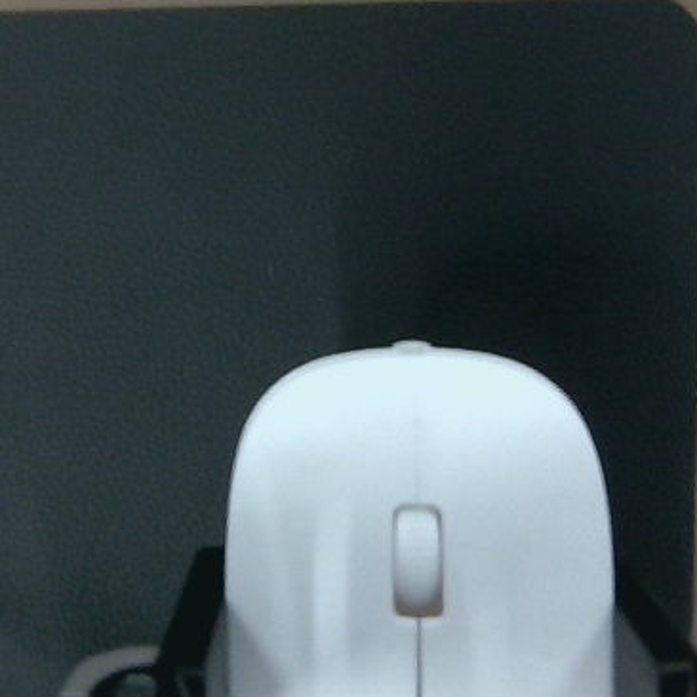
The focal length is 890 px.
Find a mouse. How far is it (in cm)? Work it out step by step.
Position in the image: (421, 560)
Opposite edges: (227, 534), (610, 534)
Size in pixels = 610 − 227 = 383 px
Physical size ≈ 5.7 cm
Distance from the camera = focal length × physical size / size in pixels = 890 × 5.7 / 383 = 13.2 cm
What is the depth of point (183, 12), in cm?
17.4
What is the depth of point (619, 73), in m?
0.17
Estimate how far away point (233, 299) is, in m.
0.18
